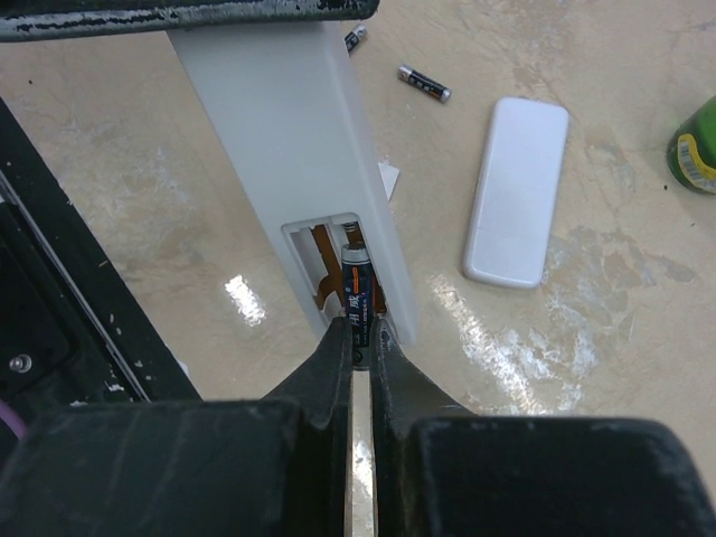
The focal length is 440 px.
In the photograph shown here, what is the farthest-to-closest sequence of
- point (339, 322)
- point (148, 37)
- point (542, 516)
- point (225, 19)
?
point (148, 37)
point (339, 322)
point (225, 19)
point (542, 516)

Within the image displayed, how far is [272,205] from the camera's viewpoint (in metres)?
0.119

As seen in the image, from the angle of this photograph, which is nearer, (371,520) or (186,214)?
(371,520)

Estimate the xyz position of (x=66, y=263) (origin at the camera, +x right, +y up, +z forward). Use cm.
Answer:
(-23.4, 0.9, 33.9)

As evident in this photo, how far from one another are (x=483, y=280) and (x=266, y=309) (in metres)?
0.156

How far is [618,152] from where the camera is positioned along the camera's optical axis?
0.321m

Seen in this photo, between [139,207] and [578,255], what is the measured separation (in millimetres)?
328

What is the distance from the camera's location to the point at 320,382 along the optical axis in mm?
90

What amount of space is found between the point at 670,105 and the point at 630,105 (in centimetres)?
2.9

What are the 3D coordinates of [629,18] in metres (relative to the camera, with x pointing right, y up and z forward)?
(0.200, 0.195, 0.331)

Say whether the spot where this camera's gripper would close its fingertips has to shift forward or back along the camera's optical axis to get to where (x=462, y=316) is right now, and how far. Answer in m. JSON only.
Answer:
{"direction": "forward", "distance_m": 0.165}

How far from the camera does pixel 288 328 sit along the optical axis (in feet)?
1.046

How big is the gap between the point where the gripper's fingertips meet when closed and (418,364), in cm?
17.3

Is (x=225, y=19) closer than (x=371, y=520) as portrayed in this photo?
Yes

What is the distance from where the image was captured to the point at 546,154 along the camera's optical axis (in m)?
0.305

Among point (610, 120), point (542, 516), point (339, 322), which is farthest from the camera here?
point (610, 120)

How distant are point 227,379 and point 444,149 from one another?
23.2 centimetres

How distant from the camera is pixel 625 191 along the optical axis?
31.8 centimetres

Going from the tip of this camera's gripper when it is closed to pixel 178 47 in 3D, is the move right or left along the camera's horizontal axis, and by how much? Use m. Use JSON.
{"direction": "left", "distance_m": 0.040}

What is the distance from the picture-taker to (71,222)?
13.32 inches

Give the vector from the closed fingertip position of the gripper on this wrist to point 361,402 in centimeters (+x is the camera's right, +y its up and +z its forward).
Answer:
(-0.2, -7.2, 16.3)

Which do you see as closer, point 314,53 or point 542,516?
point 542,516

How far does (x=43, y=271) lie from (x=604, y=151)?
0.428 m

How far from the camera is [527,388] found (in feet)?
1.009

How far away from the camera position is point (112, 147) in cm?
33.8

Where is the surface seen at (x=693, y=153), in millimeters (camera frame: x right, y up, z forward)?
(214, 80, 286)

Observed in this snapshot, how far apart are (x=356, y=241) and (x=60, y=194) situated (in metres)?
0.318
